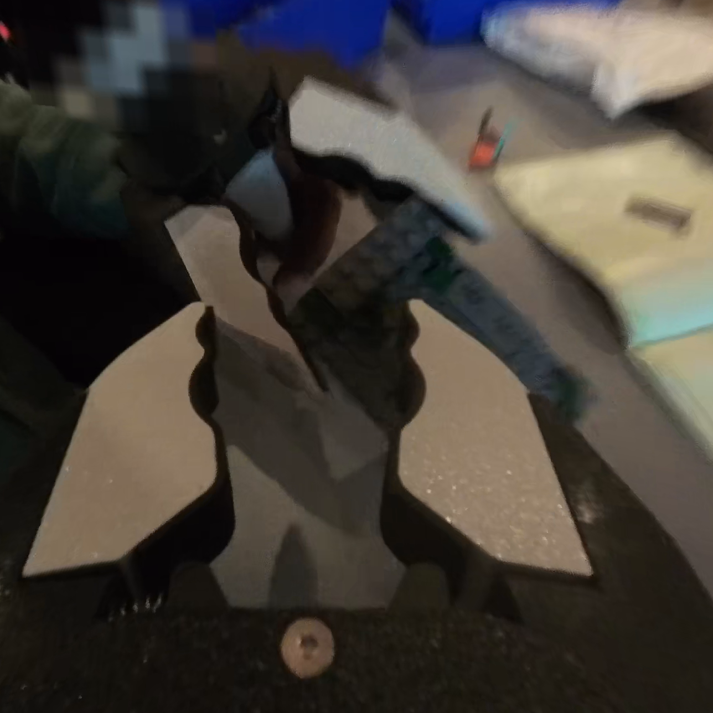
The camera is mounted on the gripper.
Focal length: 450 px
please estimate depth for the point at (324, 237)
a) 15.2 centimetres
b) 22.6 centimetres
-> b
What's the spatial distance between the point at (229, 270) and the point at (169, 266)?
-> 2.6 centimetres
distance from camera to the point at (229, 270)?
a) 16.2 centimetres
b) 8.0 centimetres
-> a
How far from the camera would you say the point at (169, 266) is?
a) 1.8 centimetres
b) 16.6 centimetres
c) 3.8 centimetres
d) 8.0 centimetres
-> b
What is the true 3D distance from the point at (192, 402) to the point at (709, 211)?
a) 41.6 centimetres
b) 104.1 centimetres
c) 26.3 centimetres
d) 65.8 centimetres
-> a
